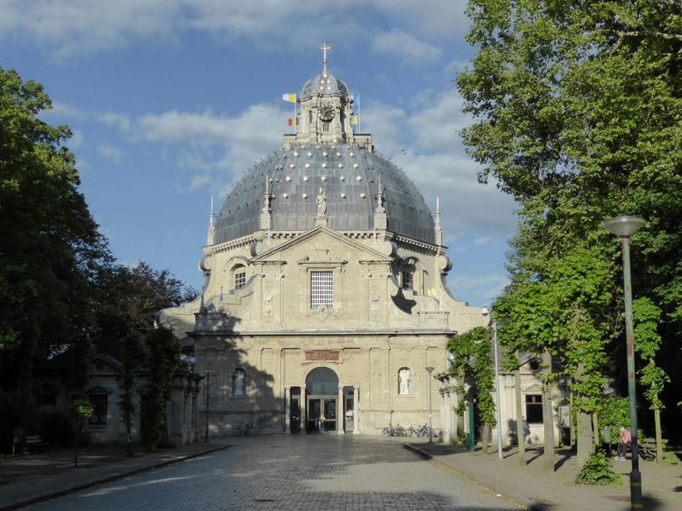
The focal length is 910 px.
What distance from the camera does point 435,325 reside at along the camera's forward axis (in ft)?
251

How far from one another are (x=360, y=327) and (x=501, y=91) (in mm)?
43922

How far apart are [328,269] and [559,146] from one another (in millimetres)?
46790

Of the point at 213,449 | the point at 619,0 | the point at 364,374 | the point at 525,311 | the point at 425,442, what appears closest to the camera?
the point at 525,311

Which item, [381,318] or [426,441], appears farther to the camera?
[381,318]

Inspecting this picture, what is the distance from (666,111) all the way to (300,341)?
159 ft

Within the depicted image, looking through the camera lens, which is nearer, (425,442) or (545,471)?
(545,471)

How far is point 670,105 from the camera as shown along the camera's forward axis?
3044cm

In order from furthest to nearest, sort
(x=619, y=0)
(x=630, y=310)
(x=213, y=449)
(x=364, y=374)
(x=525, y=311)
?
(x=364, y=374) > (x=213, y=449) > (x=619, y=0) > (x=525, y=311) > (x=630, y=310)

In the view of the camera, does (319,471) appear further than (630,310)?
Yes

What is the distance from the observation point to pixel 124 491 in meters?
23.2

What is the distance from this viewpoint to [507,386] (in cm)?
5102

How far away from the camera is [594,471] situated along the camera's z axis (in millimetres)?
23727

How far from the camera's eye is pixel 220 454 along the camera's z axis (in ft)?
142

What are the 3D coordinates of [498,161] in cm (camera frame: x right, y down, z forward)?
(586, -351, 3391)

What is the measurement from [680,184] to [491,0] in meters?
10.0

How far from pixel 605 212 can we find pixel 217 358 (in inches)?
1981

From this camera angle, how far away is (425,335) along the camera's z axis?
7604cm

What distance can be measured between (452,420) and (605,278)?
94.4ft

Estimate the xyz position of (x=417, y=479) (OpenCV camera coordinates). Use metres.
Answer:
(2.29, 6.69, 27.20)

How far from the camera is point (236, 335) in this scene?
75950 mm

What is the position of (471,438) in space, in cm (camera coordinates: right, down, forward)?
(618, 866, 4319)

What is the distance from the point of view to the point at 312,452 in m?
43.9
